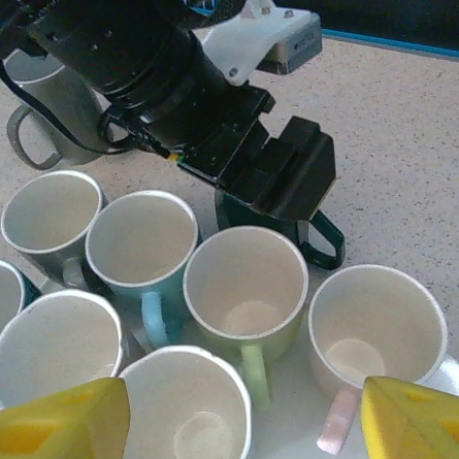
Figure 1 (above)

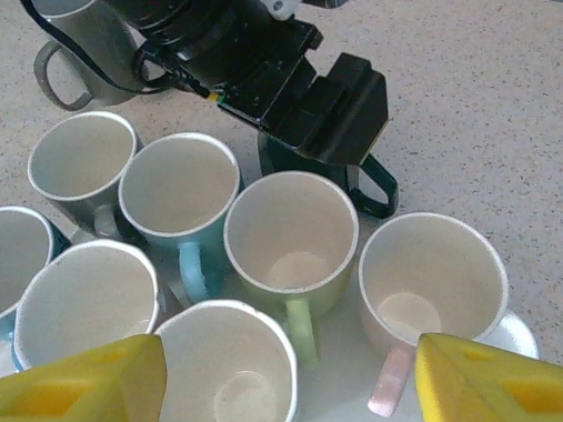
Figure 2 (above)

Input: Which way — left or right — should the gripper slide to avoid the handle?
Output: left
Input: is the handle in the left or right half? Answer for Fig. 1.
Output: right
